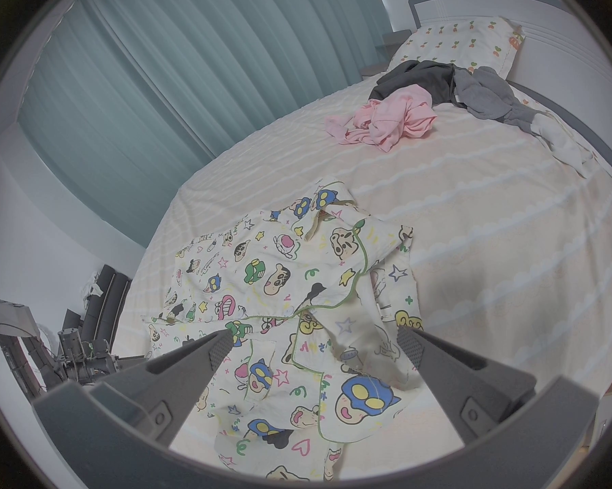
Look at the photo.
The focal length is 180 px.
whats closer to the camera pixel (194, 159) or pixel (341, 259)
pixel (341, 259)
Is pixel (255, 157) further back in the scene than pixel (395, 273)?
Yes
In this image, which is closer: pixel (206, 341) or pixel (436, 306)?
pixel (206, 341)
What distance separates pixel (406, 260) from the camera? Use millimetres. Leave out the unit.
199
